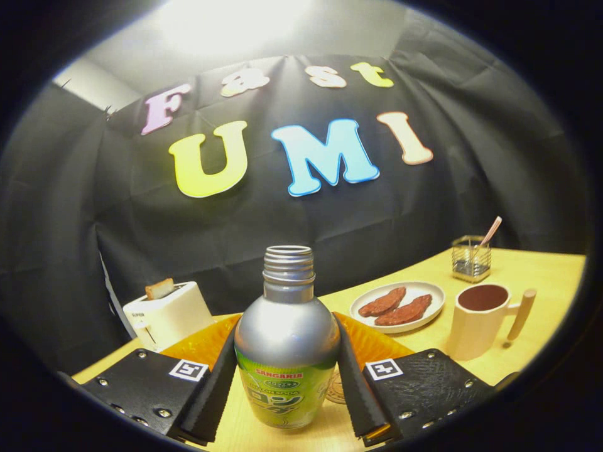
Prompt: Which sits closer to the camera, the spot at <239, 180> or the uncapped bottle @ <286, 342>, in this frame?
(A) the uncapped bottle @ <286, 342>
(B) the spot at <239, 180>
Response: A

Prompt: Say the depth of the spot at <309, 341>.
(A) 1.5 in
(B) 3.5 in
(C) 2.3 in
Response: B

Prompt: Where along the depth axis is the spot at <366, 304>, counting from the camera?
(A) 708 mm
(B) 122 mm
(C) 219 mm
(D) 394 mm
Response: D

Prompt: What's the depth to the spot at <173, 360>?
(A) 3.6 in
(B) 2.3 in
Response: B

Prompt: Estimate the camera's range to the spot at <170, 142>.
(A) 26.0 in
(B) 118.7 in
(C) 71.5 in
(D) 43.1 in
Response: A

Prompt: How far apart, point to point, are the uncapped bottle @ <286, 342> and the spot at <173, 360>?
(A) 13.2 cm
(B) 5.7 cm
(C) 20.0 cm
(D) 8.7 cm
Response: B

